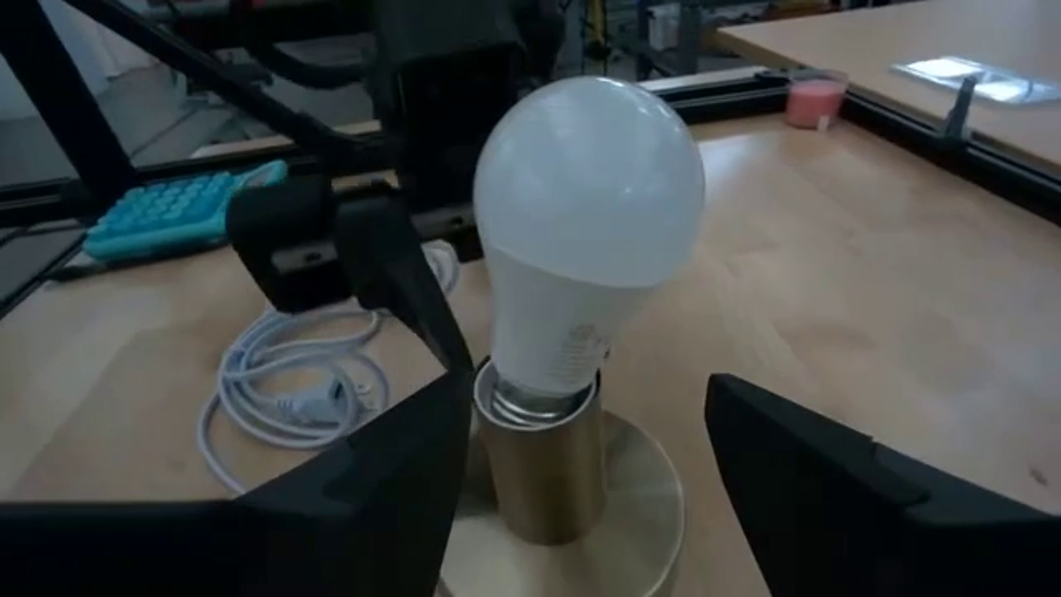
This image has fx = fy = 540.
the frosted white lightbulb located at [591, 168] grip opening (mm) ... 45
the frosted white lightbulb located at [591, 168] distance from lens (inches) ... 4
